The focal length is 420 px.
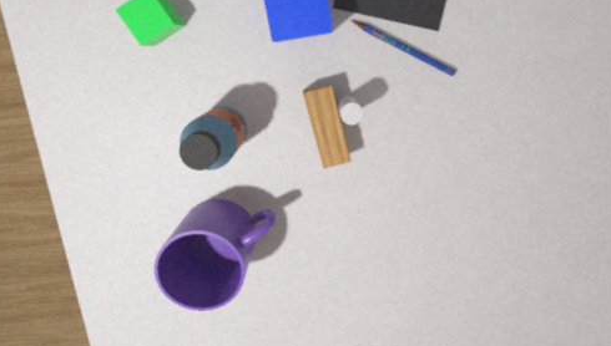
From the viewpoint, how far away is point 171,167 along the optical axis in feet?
1.476

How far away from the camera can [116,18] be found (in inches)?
16.08

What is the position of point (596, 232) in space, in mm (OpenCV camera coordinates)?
(332, 67, 459)

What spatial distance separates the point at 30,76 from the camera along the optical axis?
427mm

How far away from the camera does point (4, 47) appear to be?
1.138 metres

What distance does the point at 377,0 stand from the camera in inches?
15.45

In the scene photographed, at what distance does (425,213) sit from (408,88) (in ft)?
0.454

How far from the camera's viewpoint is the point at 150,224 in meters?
0.469

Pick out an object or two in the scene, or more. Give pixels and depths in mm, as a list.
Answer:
- bottle [212,138]: 345 mm
- block [150,18]: 374 mm
- pen [405,47]: 400 mm
- mug [208,259]: 475 mm
- cube [296,4]: 350 mm
- cylinder [349,110]: 372 mm

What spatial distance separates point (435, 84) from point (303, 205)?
188mm

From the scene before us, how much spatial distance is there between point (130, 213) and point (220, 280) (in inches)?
4.72

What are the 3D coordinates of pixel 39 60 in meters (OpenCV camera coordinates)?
(-0.253, -0.109, 0.422)

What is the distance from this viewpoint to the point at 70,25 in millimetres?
412

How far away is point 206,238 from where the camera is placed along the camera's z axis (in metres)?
0.468
